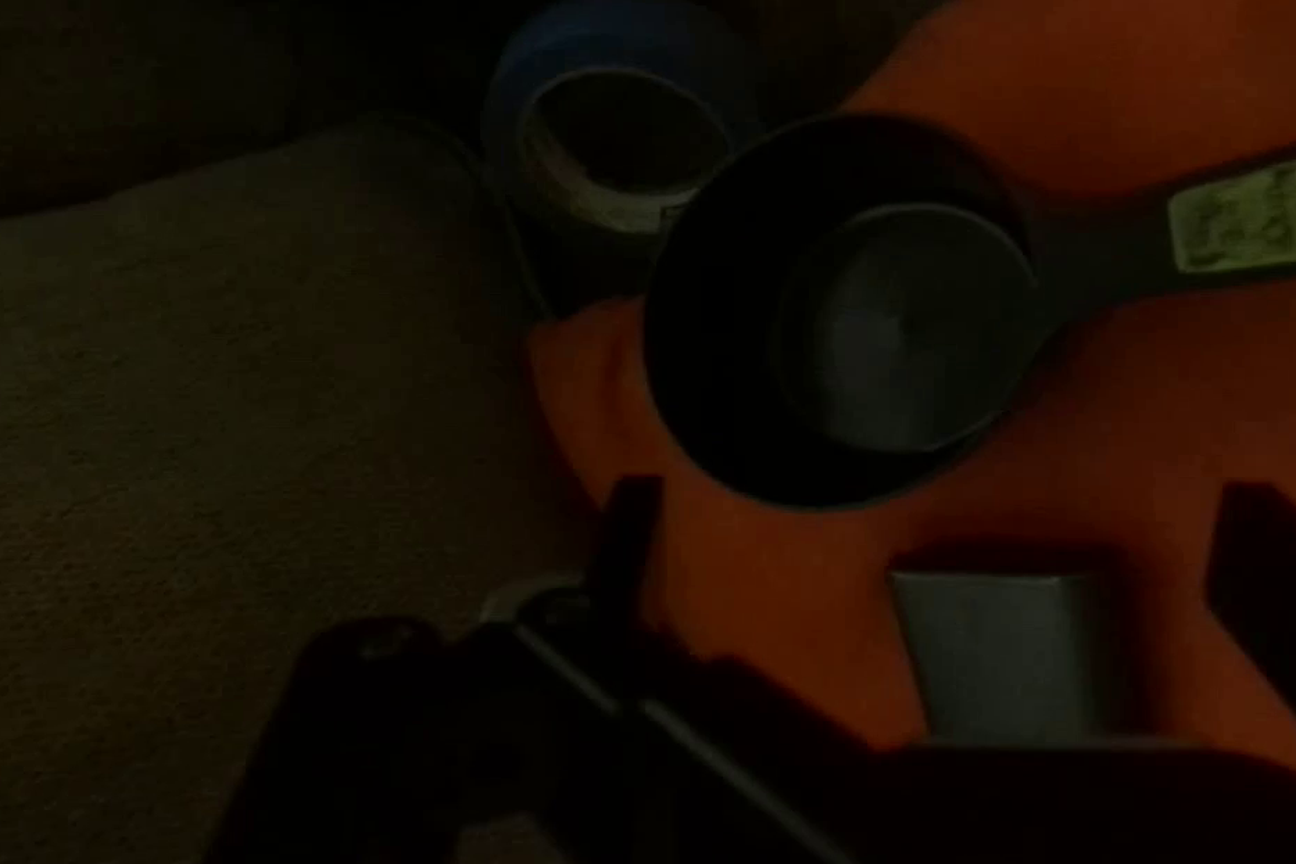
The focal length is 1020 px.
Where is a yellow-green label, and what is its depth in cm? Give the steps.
Position in the image: (1255, 221)
Edge pixels: (1257, 170), (1271, 265)
Span in pixels = √((1271 − 1257)² + (265 − 170)²) = 96 px
True span ≈ 1.5 cm
Depth = focal length × true span / span in pixels = 1020 × 1.5 / 96 = 15.9 cm
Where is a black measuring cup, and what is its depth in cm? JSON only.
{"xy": [866, 290], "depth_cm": 24.0}
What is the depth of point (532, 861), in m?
0.28
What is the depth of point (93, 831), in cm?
24.4
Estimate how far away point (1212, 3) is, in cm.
20.8
